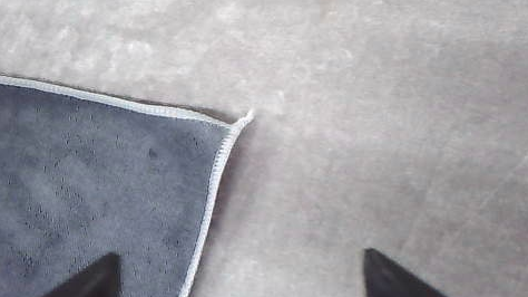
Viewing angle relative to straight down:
30 deg
